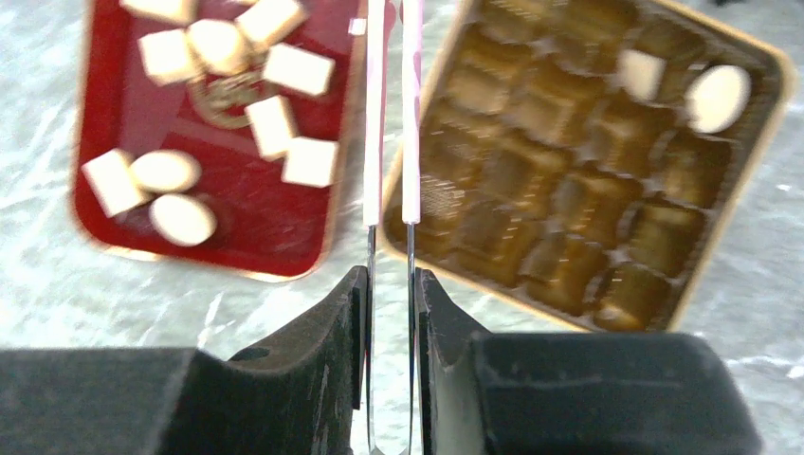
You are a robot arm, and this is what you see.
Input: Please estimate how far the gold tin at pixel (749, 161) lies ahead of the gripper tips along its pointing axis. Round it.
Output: 0.09 m.
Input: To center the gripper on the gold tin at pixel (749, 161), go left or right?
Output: Right.
